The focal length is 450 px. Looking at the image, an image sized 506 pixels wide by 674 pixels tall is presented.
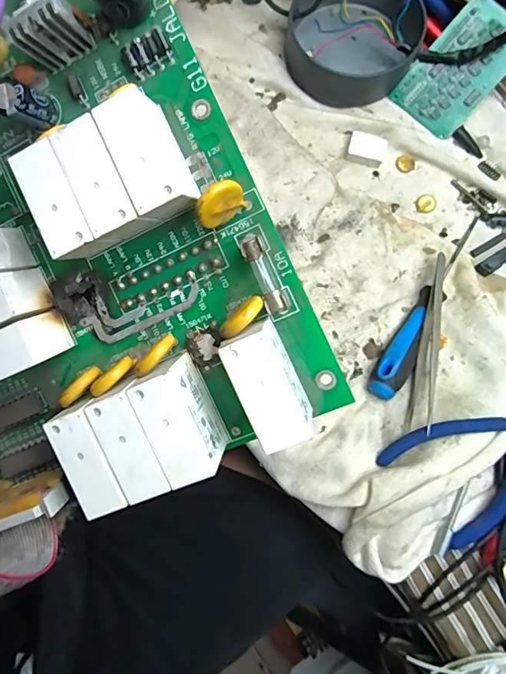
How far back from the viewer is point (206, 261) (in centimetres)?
12.8

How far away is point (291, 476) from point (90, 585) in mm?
194

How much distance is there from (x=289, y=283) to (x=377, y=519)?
23.9 centimetres

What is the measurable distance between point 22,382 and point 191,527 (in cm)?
28.8

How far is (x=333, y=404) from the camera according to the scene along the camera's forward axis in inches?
5.26

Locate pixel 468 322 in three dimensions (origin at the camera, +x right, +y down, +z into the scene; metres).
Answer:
(0.156, -0.013, 0.342)

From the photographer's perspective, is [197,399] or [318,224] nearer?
[197,399]

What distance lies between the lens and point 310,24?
378mm

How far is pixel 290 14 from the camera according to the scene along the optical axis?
0.35 m

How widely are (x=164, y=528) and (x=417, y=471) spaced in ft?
0.70

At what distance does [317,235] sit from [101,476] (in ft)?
0.90

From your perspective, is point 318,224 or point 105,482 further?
point 318,224

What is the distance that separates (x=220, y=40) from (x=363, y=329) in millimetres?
277

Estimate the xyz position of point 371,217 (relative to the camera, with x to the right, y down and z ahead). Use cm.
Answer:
(9.0, -9.3, 34.5)

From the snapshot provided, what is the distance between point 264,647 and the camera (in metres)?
0.97

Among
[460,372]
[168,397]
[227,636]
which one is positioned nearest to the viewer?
[168,397]

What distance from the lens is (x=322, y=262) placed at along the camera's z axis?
1.118 feet

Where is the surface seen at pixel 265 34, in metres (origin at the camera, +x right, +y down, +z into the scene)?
(0.012, -0.271, 0.374)

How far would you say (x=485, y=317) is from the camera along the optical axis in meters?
0.34

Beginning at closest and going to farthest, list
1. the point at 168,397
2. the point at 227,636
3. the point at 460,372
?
the point at 168,397 → the point at 460,372 → the point at 227,636

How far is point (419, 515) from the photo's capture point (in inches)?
12.35

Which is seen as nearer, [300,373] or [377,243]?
[300,373]

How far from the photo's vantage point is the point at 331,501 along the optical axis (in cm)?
33.0
